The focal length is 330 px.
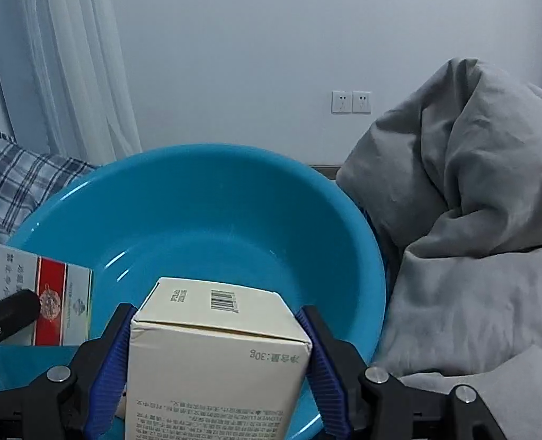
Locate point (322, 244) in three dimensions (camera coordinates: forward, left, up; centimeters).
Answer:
(29.6, -4.7, -2.2)

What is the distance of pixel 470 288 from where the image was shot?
171mm

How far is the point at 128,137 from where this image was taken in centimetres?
91.8

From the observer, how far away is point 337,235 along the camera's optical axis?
10.90 inches

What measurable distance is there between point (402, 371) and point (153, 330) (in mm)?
136

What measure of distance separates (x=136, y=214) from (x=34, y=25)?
1.868ft

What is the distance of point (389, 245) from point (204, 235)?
21.0 cm

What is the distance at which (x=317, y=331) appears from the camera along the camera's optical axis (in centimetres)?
10.2

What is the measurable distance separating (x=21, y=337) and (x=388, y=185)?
32.1 centimetres

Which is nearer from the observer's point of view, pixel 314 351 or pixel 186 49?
pixel 314 351

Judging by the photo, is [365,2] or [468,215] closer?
[468,215]

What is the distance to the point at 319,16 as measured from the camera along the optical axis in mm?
1029

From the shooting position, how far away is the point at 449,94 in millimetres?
262

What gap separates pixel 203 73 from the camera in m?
1.140

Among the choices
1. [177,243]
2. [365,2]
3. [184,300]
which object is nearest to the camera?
[184,300]

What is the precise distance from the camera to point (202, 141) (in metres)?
1.304

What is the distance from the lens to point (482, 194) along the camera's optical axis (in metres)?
0.192

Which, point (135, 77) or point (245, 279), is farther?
point (135, 77)

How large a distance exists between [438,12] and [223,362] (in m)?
1.448

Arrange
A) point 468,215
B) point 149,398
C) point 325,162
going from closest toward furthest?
point 149,398, point 468,215, point 325,162

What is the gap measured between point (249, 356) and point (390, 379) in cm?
4.2

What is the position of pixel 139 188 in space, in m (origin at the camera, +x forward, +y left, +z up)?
(0.354, 0.151, 0.038)

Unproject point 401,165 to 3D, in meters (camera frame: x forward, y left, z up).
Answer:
(0.301, -0.131, 0.053)
